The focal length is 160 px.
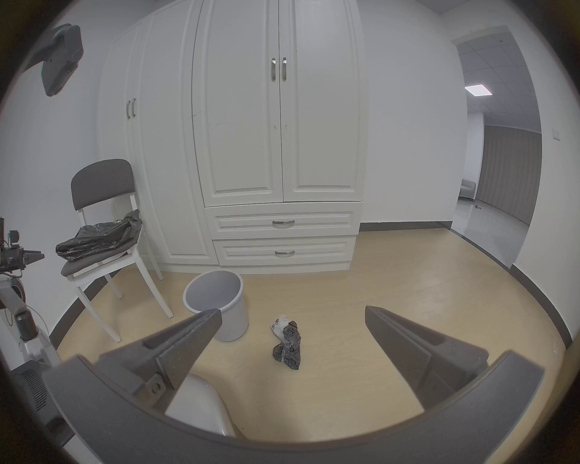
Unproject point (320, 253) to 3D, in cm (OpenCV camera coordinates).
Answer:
(17.1, 12.1, 87.4)

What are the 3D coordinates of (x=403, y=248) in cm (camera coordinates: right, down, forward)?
(96.6, 13.9, 115.2)

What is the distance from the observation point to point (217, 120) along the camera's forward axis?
21.84 inches

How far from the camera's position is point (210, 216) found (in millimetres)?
741

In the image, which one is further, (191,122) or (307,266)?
(307,266)

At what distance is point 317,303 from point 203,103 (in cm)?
107.8

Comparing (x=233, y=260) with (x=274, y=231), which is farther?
(x=233, y=260)

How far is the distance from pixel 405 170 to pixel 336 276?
120.1 centimetres

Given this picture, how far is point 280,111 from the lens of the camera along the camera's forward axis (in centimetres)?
55.7

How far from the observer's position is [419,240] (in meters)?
1.276

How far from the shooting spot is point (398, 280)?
83.7 cm

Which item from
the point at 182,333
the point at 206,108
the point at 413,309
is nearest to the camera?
the point at 182,333

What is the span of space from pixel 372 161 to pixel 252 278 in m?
1.321

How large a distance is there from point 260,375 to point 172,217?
2.835ft

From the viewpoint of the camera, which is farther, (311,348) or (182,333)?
(311,348)

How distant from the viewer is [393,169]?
1205mm

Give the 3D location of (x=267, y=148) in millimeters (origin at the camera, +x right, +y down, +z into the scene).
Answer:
(-100, -364, 626)

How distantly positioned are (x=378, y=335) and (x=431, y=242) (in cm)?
177.2

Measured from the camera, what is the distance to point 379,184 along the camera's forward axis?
50.02 inches

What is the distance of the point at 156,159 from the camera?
59.7cm

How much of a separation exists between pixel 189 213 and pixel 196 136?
0.386m

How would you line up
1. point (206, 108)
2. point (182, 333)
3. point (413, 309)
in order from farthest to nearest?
point (413, 309), point (206, 108), point (182, 333)

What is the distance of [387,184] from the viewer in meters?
1.268
